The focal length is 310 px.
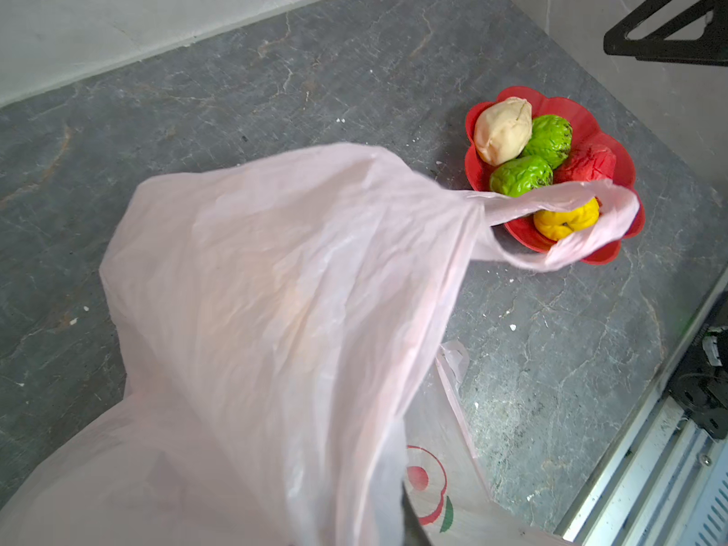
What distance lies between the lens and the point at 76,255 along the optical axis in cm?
31.3

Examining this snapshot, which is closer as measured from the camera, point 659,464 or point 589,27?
point 659,464

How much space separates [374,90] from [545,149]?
25.4 cm

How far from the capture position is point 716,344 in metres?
0.391

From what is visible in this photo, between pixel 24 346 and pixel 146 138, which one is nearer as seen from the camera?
pixel 24 346

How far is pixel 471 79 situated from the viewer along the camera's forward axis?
49.9cm

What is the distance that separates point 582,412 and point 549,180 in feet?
0.831

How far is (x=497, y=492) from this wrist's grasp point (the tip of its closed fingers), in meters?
0.302

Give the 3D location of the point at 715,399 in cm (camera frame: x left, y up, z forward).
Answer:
(-41.1, -13.8, 36.8)

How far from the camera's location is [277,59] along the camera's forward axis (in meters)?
0.440

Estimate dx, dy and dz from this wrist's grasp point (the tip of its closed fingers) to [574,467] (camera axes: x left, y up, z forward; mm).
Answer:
(-225, -146, 240)

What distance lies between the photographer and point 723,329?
0.397m

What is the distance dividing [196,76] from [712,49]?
1.695 ft

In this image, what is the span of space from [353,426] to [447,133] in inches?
17.52

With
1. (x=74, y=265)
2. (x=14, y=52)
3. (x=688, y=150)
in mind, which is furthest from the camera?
(x=688, y=150)

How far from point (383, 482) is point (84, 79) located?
1.781ft

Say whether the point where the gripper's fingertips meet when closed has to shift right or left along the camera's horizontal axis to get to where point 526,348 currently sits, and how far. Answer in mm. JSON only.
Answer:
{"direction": "right", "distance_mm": 194}

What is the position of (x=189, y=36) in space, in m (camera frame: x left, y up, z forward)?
(0.255, 0.322, 0.427)

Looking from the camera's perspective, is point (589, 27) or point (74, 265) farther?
point (589, 27)

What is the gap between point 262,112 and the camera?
40.7 centimetres

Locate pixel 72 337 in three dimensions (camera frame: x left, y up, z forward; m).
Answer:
(0.278, -0.057, 0.292)

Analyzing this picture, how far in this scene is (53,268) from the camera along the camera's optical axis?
1.004 feet

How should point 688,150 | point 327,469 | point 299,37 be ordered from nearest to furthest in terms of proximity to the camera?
point 327,469
point 299,37
point 688,150

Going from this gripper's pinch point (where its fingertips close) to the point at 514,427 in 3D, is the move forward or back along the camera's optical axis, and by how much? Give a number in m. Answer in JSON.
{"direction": "forward", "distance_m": 0.241}

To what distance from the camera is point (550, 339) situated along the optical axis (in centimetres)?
37.6

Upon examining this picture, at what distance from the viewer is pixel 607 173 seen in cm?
39.0

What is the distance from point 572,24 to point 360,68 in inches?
18.33
